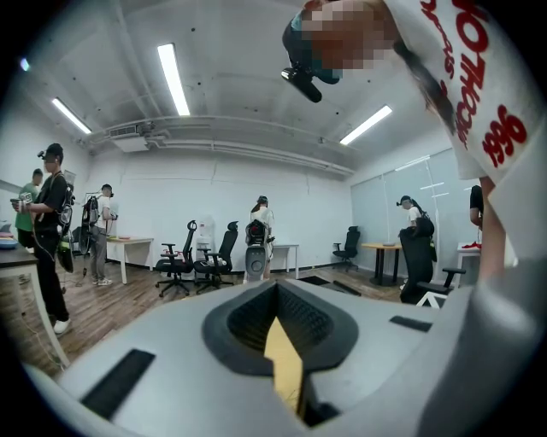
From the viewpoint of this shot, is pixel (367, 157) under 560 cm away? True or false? True.
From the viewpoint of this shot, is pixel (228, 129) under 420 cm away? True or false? True.
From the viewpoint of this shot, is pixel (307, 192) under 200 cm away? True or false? False.
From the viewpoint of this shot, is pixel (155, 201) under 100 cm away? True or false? False.
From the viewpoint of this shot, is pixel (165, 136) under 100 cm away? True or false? False.
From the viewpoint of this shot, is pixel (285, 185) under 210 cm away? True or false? False.
